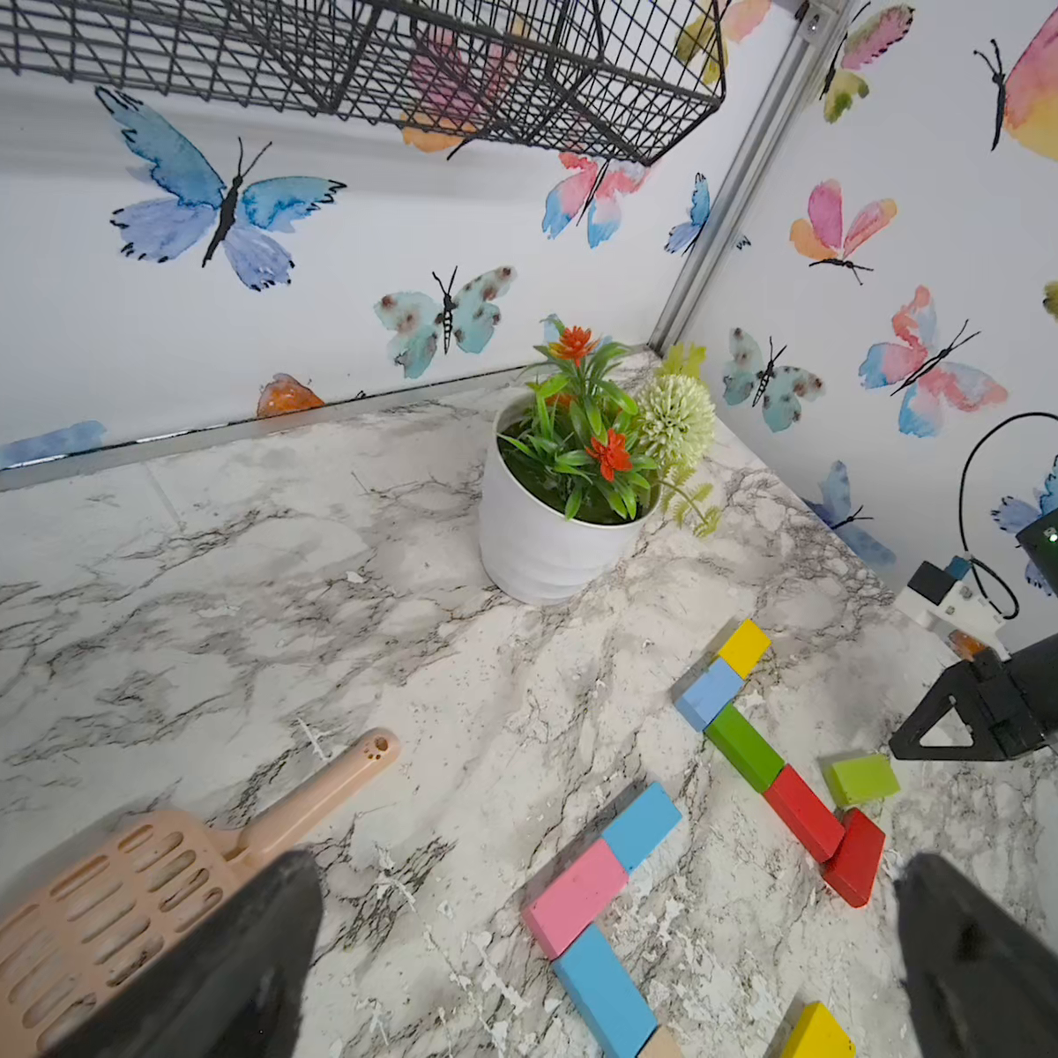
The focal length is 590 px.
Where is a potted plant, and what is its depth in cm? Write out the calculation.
Location: (593, 457)
Edges: (599, 339), (599, 575)
Span in pixels = 575 − 339 = 236 px
Real span ≈ 15.3 cm
Distance from the camera = focal length × real span ÷ span in pixels = 590 × 15.3 ÷ 236 = 38.2 cm
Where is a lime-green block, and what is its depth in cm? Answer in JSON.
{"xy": [729, 733], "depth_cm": 45.9}
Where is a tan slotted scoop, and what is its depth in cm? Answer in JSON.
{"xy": [117, 909], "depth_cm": 25.8}
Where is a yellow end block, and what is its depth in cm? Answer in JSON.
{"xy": [747, 644], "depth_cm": 52.3}
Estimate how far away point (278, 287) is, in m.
0.45
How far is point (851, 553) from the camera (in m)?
0.71
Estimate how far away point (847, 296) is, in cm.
71.0
